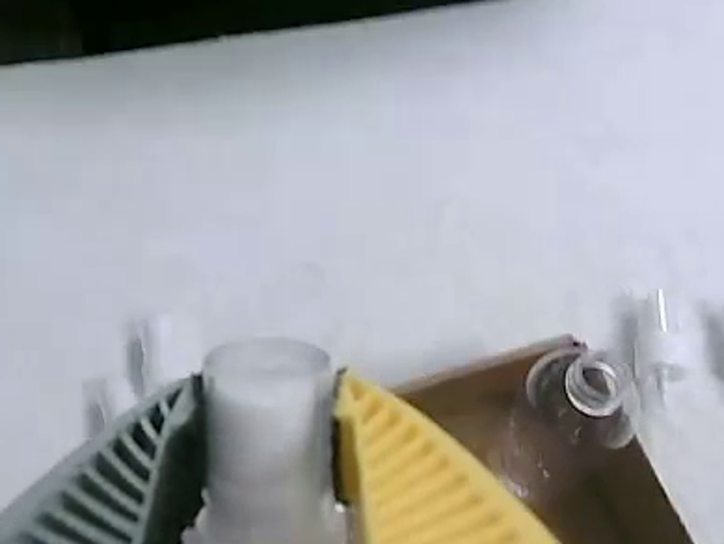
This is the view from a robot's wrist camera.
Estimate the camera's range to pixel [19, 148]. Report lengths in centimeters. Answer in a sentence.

The z-distance from the camera to pixel [19, 148] is 46.4 centimeters.

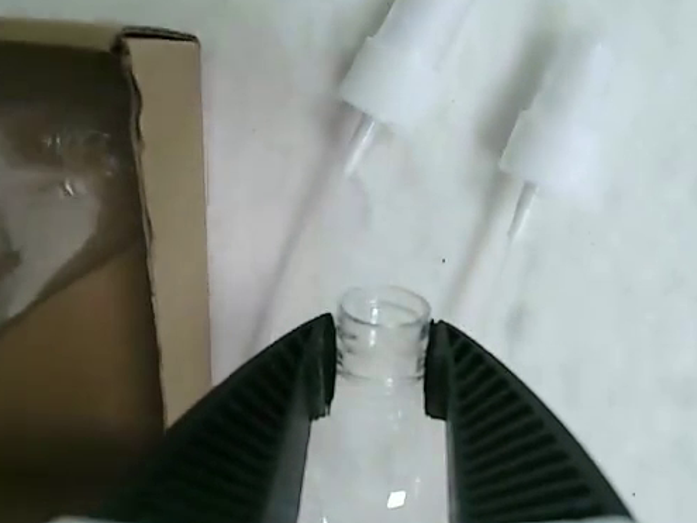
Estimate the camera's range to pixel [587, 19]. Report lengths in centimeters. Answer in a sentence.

The z-distance from the camera to pixel [587, 19] is 18.1 centimeters.

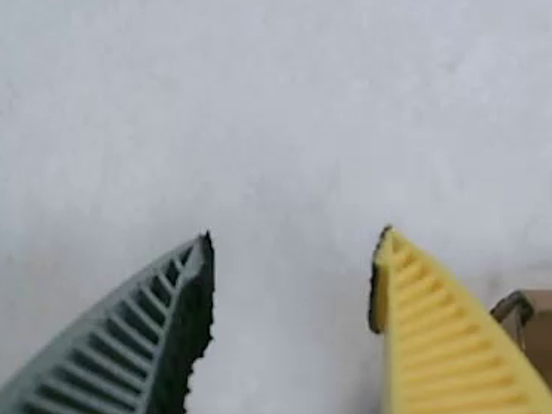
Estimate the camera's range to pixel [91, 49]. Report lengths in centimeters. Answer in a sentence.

The z-distance from the camera to pixel [91, 49] is 26.4 centimeters.

